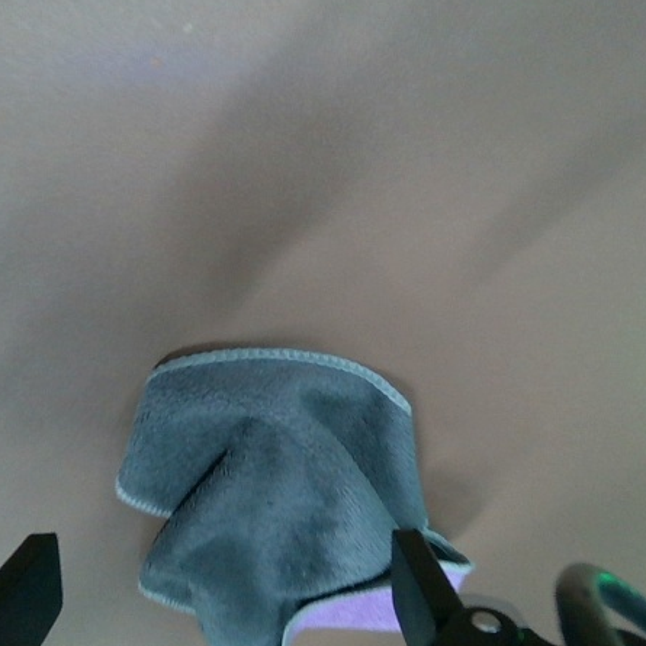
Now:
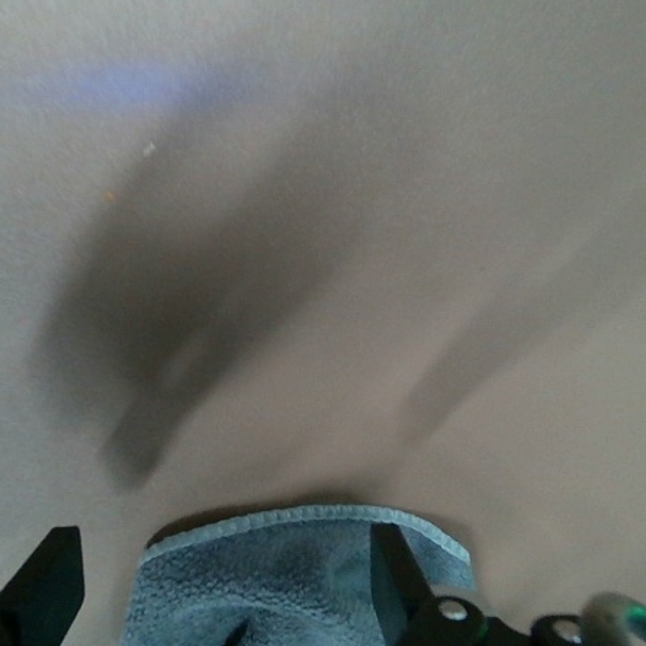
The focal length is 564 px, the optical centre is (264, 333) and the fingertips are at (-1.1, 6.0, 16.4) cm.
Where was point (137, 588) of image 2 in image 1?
[145, 397]
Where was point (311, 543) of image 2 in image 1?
[284, 372]
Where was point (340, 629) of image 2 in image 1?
[302, 435]
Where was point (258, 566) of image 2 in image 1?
[241, 381]
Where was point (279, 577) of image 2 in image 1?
[258, 389]
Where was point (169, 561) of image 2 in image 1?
[172, 375]
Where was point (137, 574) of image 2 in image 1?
[145, 387]
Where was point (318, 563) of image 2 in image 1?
[289, 384]
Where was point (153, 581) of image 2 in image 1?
[158, 390]
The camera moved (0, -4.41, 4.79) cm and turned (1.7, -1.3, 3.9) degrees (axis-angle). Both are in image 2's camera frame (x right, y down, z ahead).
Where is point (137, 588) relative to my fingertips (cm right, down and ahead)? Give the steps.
Same point in image 1: (145, 397)
Lens distortion: small
Corrected for the turn = (145, 397) rotated by (-1.7, 1.3, -3.9) degrees = (163, 421)
Disparity in y = 421 - 588 = -167 px
Pixels from centre = 421 - 333 = 88 px
Depth = (focal length * move down - pixels from centre * move ahead) / disparity = (564 * (-4.41) - 88 * 4.79) / (-167) = (-2487.24 - 421.52) / (-167) = -2908.76 / (-167) = 17.4 cm
Right of the camera ≈ -4.0 cm
Down from the camera ≈ 8.0 cm
Offset = (right, down, depth) - fingertips = (-4.0, 8.0, 17.4) - (-1.1, 6.0, 16.4) = (-2.9, 2.0, 1.0) cm
Would closing now pinch that exact spot? no
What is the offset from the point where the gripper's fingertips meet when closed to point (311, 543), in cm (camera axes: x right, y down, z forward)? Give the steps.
Same point in image 1: (284, 372)
Lens distortion: small
Corrected for the turn = (284, 372) rotated by (-1.7, 1.3, -3.9) degrees = (300, 387)
Disparity in y = 387 - 543 = -156 px
Pixels from centre = 387 - 333 = 54 px
Depth = (focal length * move down - pixels from centre * move ahead) / disparity = (564 * (-4.41) - 54 * 4.79) / (-156) = (-2487.24 - 258.66) / (-156) = -2745.9 / (-156) = 17.6 cm
Right of the camera = (x - centre x) * depth / focal length = (311 - 264) * 17.6 / 564 = 1.5 cm
Down from the camera = (y - centre y) * depth / focal length = (543 - 333) * 17.6 / 564 = 6.6 cm
Offset = (right, down, depth) - fingertips = (1.5, 6.6, 17.6) - (-1.1, 6.0, 16.4) = (2.6, 0.6, 1.2) cm
Would closing now pinch that exact spot? maybe
